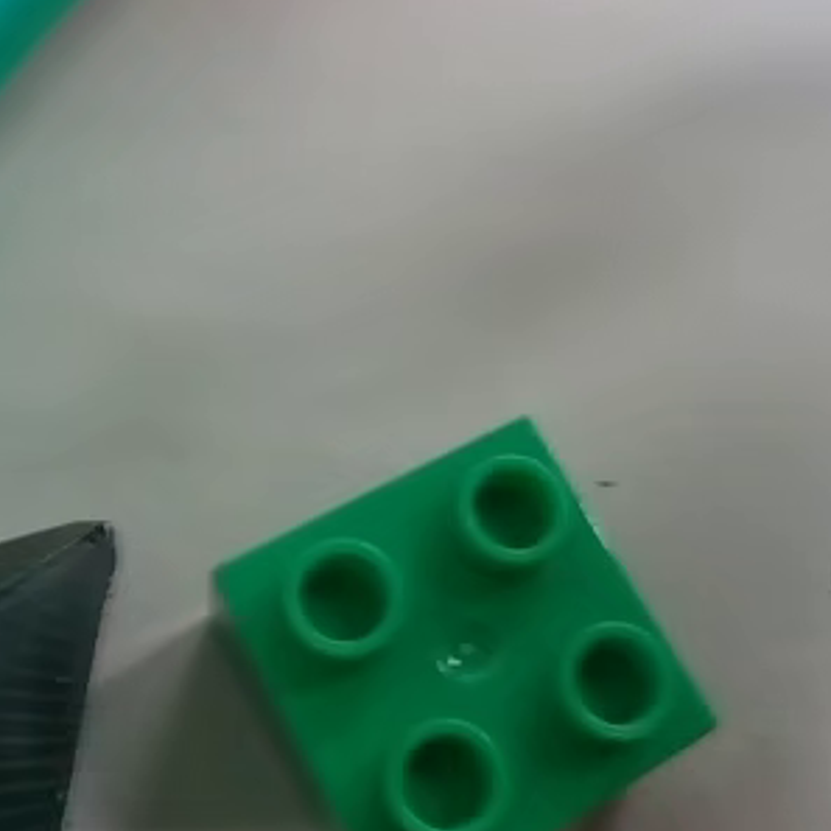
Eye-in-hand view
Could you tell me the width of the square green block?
3.3 cm
